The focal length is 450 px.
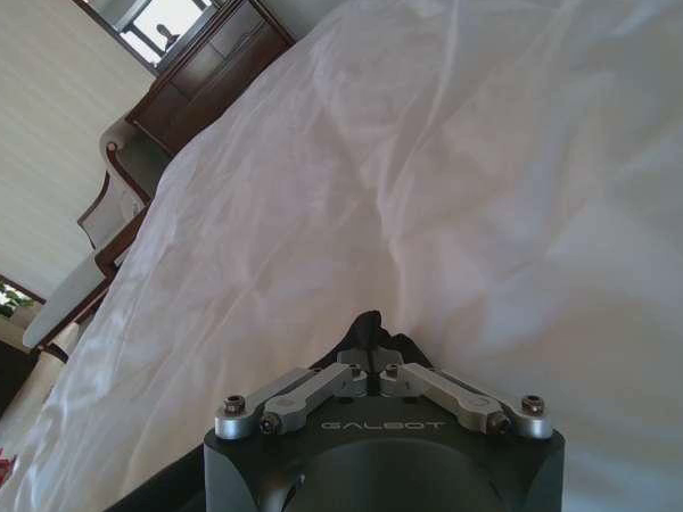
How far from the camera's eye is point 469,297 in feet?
0.843

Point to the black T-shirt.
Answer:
[370, 324]

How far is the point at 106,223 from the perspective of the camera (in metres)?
3.604

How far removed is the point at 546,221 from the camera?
0.798ft

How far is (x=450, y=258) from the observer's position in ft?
0.938

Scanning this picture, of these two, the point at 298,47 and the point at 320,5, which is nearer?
the point at 298,47

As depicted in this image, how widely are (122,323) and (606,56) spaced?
676 millimetres

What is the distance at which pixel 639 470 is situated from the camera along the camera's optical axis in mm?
152

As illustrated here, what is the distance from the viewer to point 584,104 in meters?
0.273

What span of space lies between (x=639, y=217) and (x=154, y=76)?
354.7cm

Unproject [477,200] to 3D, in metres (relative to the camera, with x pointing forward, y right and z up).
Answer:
(0.295, 0.090, 0.037)

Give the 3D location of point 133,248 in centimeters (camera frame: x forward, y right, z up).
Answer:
(112.6, -52.3, 1.9)

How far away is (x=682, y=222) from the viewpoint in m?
0.190

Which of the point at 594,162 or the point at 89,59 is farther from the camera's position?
the point at 89,59

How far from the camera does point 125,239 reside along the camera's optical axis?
1.746 meters

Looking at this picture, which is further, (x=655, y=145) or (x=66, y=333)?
(x=66, y=333)

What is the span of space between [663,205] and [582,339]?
0.073 meters

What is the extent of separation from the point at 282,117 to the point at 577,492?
770 millimetres
